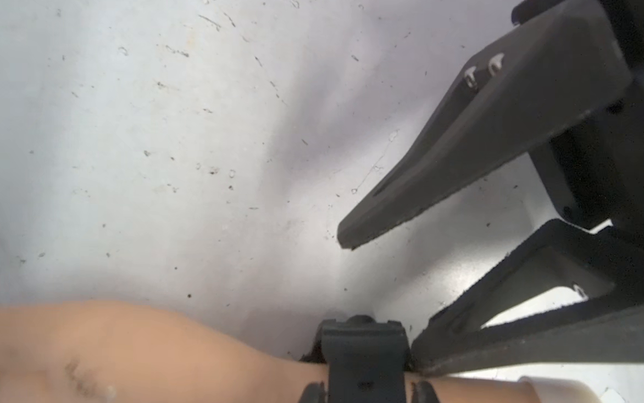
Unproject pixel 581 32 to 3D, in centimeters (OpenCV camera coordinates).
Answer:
(5.3, -3.2, 6.8)

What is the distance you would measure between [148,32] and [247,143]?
5.3 cm

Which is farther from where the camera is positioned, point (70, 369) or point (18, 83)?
point (18, 83)

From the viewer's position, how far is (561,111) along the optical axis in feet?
0.243

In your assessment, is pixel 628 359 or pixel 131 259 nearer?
pixel 628 359

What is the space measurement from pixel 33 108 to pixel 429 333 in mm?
160

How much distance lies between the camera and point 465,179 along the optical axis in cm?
8.7

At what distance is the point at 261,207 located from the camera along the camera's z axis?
154 millimetres

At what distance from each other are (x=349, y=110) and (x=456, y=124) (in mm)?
71

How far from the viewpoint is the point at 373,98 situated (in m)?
0.154

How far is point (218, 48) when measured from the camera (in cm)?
15.1

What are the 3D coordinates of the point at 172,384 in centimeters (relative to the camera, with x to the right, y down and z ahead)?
(-4.1, 4.8, 11.2)

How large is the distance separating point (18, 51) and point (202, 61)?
0.062 metres

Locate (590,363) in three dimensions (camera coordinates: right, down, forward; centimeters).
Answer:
(7.2, 4.0, 9.1)

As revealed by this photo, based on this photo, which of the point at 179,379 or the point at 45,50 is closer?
the point at 179,379

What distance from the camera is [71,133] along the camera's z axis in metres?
0.150

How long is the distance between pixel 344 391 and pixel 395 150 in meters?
0.092

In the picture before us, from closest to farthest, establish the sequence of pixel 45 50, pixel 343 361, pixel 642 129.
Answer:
pixel 642 129
pixel 343 361
pixel 45 50

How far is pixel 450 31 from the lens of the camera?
15.5 cm

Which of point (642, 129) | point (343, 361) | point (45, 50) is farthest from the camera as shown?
point (45, 50)

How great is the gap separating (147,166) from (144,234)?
0.96 inches

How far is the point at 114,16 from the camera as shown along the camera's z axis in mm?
149

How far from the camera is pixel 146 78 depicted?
15.1 cm
